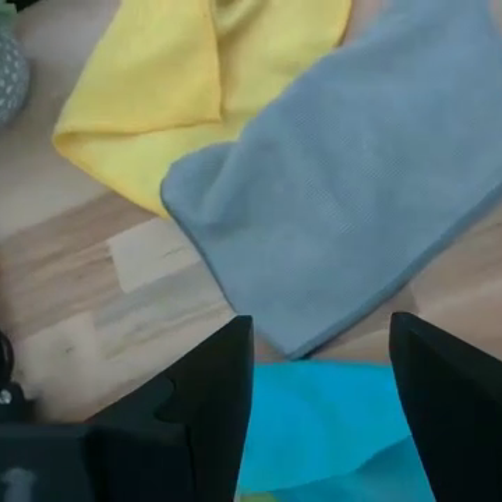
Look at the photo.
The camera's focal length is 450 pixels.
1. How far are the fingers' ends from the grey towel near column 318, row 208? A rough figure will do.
around 7 inches
